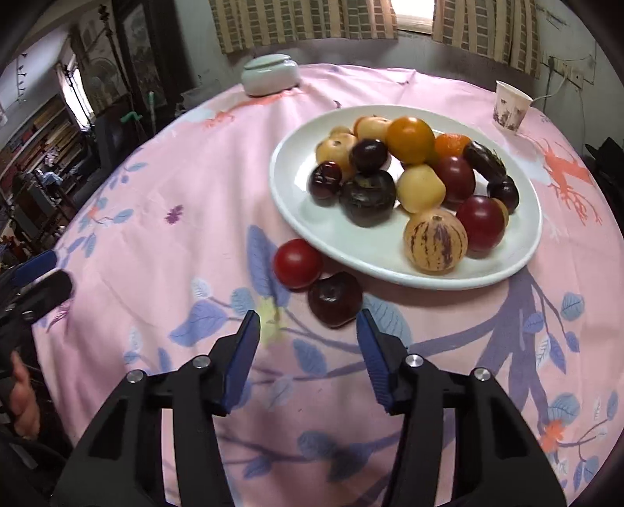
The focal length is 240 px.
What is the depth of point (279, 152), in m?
0.21
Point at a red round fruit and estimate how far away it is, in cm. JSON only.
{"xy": [298, 263], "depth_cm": 14.6}
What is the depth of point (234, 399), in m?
0.07
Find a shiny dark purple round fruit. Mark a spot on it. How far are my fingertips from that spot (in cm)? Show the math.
Where the fingertips would meet: pixel (310, 321), depth: about 12.9 cm
Shiny dark purple round fruit: pixel (335, 298), depth: about 13.2 cm
Ahead = object depth - fingertip depth = 13.2 - 12.9 = 0.3 cm
Right of the fingertips: about 1.4 cm
Down from the fingertips: about -1.2 cm
Total distance = sqrt(ahead^2 + right^2 + down^2) = sqrt(0.3^2 + 1.4^2 + (-1.2)^2) = 1.9 cm
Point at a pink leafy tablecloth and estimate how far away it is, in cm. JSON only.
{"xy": [194, 249], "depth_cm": 19.5}
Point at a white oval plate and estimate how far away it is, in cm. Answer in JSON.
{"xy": [296, 218], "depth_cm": 16.0}
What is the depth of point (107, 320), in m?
0.16
